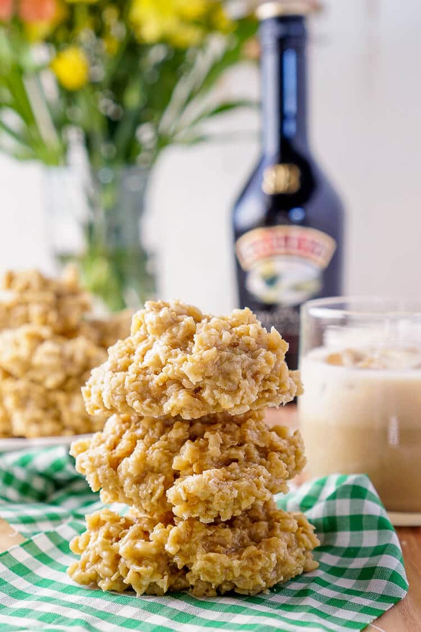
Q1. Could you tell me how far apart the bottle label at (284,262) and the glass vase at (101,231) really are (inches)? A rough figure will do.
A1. Roughly 7 inches.

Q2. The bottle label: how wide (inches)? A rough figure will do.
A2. Roughly 3 inches.

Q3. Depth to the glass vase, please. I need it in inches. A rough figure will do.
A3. Somewhere near 41 inches.

